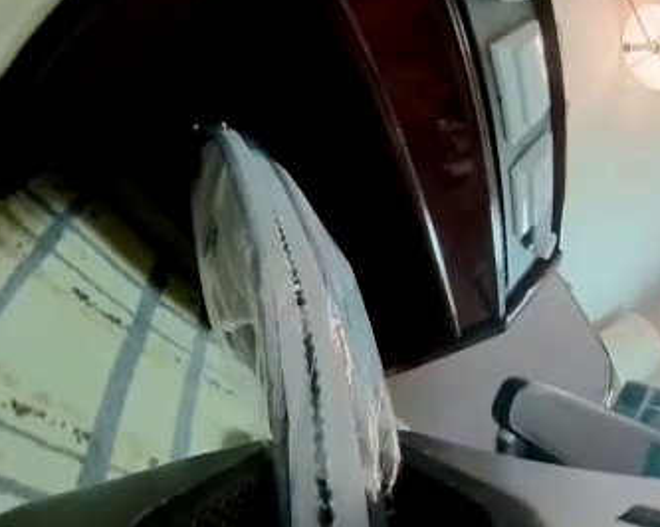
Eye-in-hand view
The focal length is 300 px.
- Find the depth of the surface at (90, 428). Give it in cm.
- Around 18.3 cm.
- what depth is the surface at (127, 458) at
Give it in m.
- Around 0.200 m.
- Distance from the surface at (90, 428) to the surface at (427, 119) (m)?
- Around 0.356 m.
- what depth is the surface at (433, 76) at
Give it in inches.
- Around 7.3 in.
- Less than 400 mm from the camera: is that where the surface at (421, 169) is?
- Yes.
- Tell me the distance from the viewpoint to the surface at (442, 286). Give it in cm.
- Around 31.3 cm.
